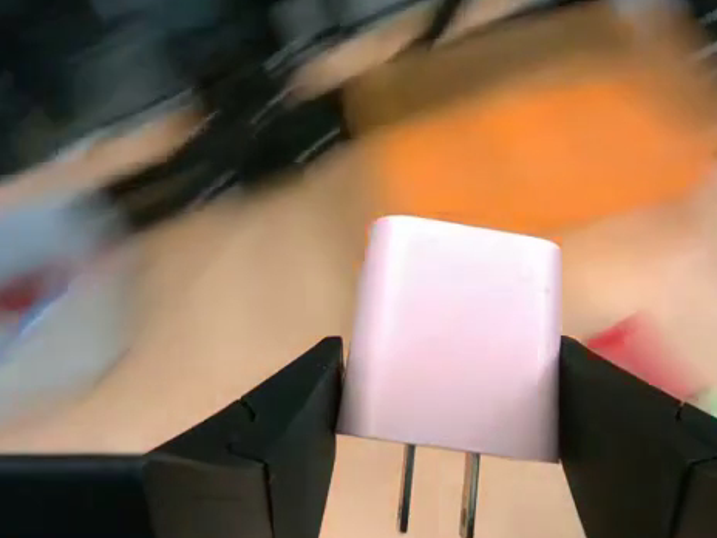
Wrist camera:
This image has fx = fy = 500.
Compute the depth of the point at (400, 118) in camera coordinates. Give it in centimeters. 47.7 cm.
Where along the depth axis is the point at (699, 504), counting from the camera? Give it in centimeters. 5.6 cm.
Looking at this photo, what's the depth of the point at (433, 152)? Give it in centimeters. 46.4 cm.
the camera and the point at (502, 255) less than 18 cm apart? Yep.
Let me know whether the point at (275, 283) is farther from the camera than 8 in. Yep.
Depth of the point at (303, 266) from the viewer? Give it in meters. 0.418 m.
